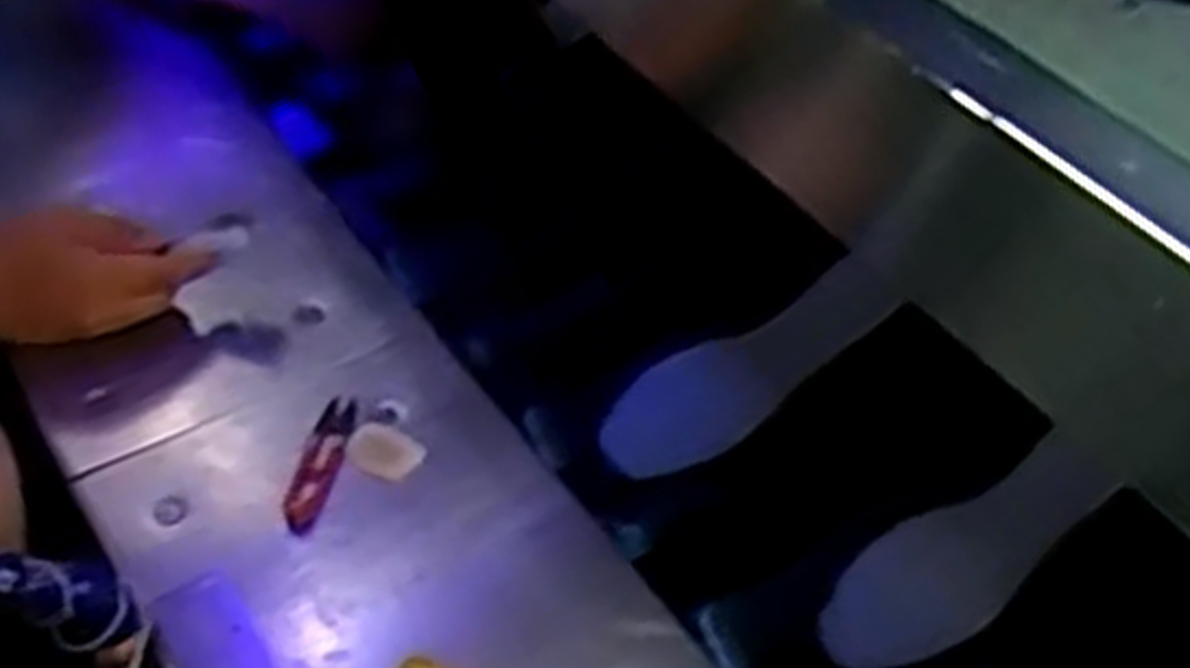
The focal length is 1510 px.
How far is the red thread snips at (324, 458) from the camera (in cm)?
90.8
